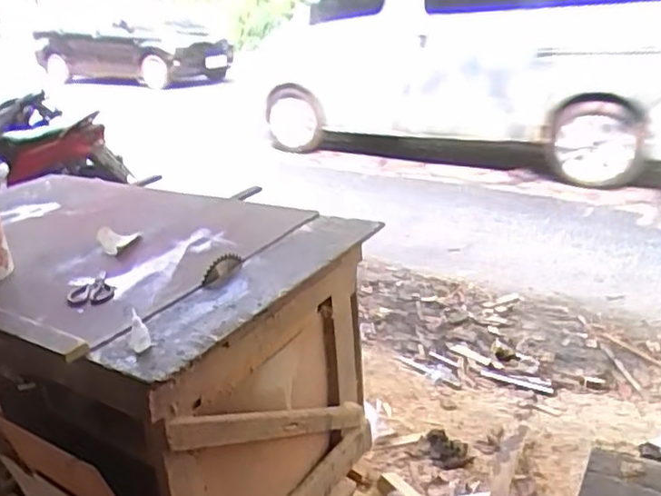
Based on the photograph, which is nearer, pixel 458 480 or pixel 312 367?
pixel 312 367

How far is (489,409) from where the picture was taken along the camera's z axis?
246.3 centimetres

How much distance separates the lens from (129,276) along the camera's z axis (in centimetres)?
158.2

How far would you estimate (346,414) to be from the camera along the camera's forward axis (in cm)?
185.3

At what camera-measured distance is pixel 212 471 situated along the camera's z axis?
1314 millimetres

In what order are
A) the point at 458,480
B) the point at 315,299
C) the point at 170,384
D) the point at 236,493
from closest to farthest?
the point at 170,384
the point at 236,493
the point at 315,299
the point at 458,480

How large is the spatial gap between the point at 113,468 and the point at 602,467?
0.95 m

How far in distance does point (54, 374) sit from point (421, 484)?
1239 mm

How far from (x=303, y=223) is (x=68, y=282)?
64.2cm

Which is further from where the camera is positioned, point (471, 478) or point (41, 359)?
point (471, 478)

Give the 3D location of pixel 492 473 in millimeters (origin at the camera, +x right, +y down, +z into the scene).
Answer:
(520, 726, 2056)

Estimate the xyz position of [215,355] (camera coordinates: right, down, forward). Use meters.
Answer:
(-0.223, 0.209, 1.219)

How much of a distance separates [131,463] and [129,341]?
29.7 cm

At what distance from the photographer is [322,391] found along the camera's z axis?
1886 mm

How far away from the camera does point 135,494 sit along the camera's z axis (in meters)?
1.34

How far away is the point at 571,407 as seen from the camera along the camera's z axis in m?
2.47

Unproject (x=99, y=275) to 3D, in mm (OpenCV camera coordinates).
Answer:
(-565, 68, 1530)

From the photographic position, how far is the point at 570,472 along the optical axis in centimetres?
210.5

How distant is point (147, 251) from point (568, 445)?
1.57 metres

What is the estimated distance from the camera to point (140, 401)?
1142 mm

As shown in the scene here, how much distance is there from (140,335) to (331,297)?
0.61m

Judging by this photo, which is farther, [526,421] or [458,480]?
[526,421]

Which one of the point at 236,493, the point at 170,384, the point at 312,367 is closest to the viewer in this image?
the point at 170,384
